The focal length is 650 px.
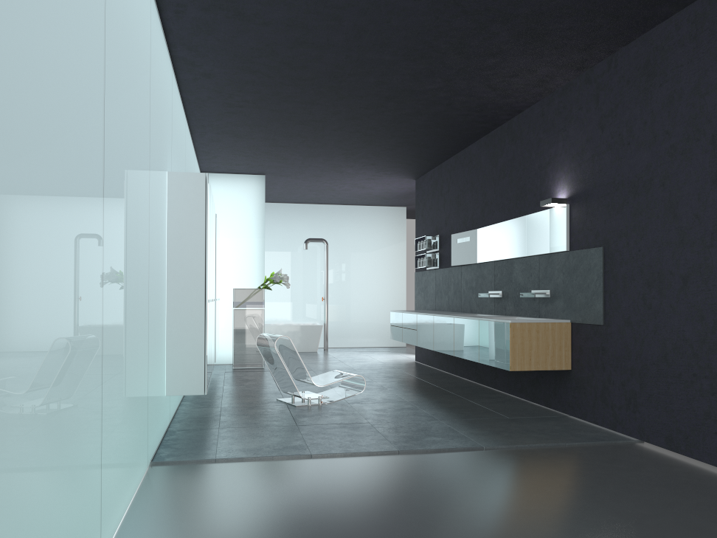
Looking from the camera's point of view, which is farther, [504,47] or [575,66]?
[575,66]

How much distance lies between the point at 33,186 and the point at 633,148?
5.56 metres

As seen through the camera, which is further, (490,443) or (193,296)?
(193,296)

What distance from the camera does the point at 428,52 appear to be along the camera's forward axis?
662cm

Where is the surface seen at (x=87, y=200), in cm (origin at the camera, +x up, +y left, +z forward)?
(31, 123, 298)

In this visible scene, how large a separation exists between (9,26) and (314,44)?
187 inches

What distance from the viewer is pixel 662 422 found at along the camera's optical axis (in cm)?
573

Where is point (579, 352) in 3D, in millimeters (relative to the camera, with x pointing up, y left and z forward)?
(-916, -2427, 7137)

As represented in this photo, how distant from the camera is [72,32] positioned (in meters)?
2.71

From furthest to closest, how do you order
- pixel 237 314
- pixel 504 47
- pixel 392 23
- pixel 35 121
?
pixel 237 314, pixel 504 47, pixel 392 23, pixel 35 121

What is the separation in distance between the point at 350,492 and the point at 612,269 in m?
3.66

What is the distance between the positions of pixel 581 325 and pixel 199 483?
14.5 ft

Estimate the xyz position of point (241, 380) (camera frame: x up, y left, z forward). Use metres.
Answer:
(-1.79, 1.87, 10.45)

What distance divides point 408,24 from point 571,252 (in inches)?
122

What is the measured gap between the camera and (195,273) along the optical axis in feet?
21.4

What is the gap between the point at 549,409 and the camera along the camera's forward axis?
25.3 ft

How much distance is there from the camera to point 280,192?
50.8 ft

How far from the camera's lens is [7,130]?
6.32 ft

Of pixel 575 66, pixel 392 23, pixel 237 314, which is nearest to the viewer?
pixel 392 23

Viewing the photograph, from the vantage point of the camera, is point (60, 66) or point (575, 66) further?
point (575, 66)

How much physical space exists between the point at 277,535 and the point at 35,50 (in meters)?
2.75

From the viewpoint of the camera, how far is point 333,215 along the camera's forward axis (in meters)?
17.3

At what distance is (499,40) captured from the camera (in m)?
6.30
